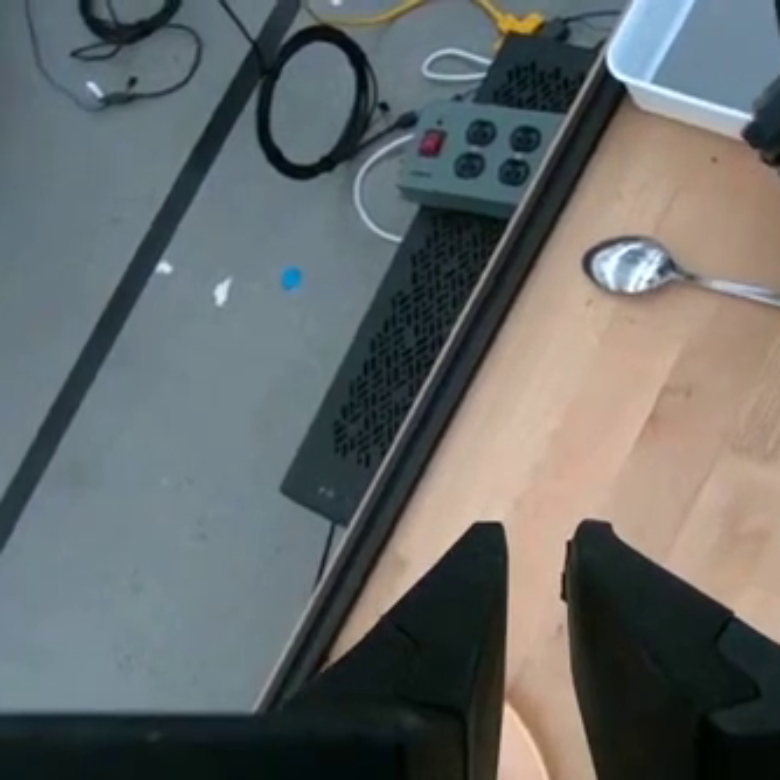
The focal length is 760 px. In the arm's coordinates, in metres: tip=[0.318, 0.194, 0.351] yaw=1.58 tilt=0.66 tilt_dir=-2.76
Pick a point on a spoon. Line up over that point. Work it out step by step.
Spoon: pixel (715, 286)
Spot straight below the gripper: (664, 613)
Error right in the image ≈ 0.044 m
Error up in the image ≈ 0.196 m
Image right, in the arm's axes = (cos(yaw), sin(yaw)) = (cos(1.58), sin(1.58)) = (-0.009, 1.000)
Image up, in the arm's axes = (-sin(yaw), cos(yaw)) = (-1.000, -0.009)
Move = error right * image right + error up * image up = 0.044 * (-0.009, 1.000) + 0.196 * (-1.000, -0.009) = (-0.196, 0.042) m
New position = tip + move = (0.318, 0.194) + (-0.196, 0.042) = (0.122, 0.236) m
Distance to move = sqrt((-0.196)^2 + 0.042^2) = 0.200 m
Lined up to begin with (within 0.02 m)? 0.200 >= 0.02, so no
